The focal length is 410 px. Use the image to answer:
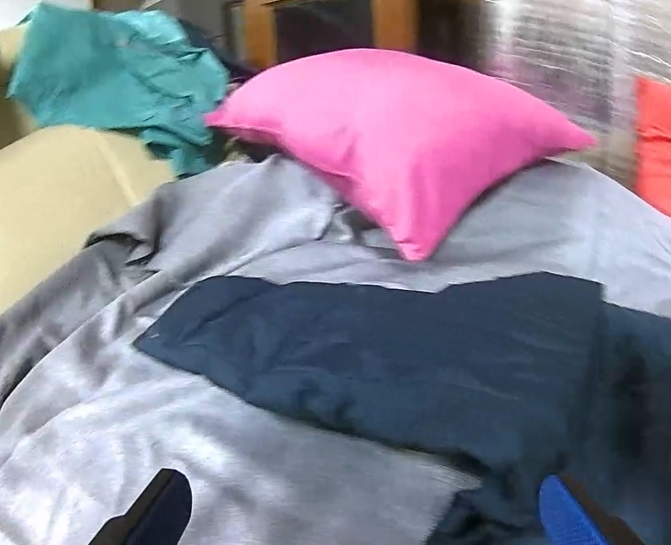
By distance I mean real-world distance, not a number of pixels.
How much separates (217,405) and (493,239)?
34.4 centimetres

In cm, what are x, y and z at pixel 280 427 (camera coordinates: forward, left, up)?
(24.0, 3.5, -9.5)

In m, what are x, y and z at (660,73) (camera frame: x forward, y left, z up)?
(0.578, -0.644, 0.464)

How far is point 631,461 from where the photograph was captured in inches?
6.88

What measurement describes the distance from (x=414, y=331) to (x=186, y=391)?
17.2 centimetres

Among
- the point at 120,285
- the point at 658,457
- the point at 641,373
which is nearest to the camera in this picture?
the point at 658,457

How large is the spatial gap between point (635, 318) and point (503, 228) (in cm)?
20.1

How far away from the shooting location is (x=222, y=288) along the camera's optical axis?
1.192 feet

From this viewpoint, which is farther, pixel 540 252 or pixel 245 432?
pixel 540 252

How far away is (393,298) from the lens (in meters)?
0.29

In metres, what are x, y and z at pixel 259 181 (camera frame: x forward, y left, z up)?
(0.498, 0.094, 0.115)

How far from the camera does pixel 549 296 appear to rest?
230 millimetres

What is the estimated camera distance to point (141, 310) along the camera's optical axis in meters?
0.39

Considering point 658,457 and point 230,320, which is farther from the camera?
point 230,320

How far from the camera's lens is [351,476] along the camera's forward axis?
0.20 m

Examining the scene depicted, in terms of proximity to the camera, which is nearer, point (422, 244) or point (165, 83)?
point (422, 244)

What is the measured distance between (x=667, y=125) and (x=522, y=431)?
790 mm

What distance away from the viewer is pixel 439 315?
9.72 inches

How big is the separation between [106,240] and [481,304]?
403 millimetres

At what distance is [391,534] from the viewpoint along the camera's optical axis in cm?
17.2

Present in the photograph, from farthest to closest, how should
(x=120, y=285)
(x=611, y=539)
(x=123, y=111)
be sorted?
(x=123, y=111) > (x=120, y=285) > (x=611, y=539)

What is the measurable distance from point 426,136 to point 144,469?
1.169ft

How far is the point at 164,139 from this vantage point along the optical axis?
0.52 metres
